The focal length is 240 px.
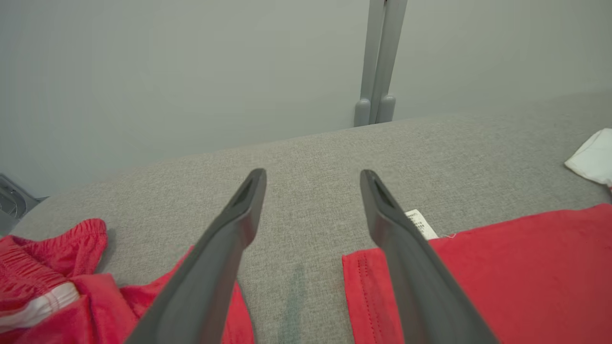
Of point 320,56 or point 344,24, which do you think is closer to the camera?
point 344,24

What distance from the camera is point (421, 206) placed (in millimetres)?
209

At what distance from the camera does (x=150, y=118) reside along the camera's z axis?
1.745ft

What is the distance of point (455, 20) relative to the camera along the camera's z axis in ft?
1.612

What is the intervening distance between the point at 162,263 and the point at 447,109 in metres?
0.742

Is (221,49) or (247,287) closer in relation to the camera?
(247,287)

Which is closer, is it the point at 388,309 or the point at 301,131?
the point at 388,309

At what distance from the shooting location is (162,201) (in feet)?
0.787

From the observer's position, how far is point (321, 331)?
0.485 ft

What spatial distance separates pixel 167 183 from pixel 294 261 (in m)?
0.176

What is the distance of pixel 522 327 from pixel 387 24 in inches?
20.60

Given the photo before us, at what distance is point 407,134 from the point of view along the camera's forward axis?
30.0cm

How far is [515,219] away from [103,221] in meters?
0.359

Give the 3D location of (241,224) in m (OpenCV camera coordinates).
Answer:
(-0.022, 0.020, 0.079)

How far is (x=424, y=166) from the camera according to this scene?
246 mm

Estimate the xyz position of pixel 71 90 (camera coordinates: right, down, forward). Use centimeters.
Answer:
(-47.6, -15.2, 45.5)

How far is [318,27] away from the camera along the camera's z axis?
1.506 feet
